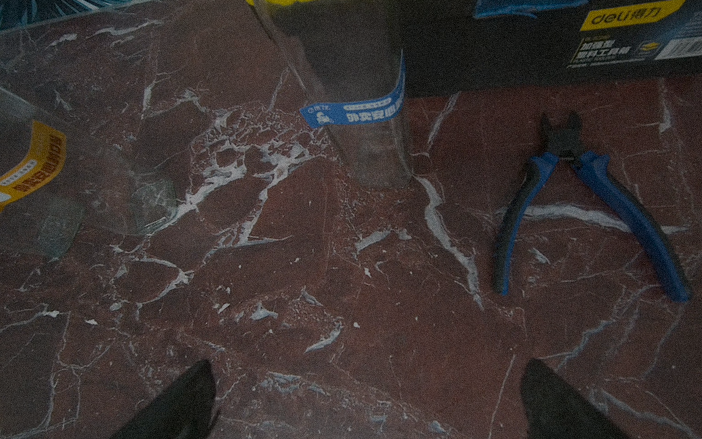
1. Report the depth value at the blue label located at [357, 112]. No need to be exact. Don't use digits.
seventeen centimetres
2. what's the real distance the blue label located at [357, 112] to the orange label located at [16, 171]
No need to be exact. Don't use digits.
twenty-three centimetres
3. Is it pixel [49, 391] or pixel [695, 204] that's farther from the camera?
pixel [49, 391]
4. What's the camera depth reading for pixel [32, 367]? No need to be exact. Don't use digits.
thirty-three centimetres
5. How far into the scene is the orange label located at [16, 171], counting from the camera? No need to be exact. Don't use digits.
twenty-one centimetres
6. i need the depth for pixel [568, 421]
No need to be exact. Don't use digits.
seven centimetres
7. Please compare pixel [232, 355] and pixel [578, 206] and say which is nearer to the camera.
pixel [578, 206]
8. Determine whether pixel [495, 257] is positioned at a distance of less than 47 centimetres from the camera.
yep
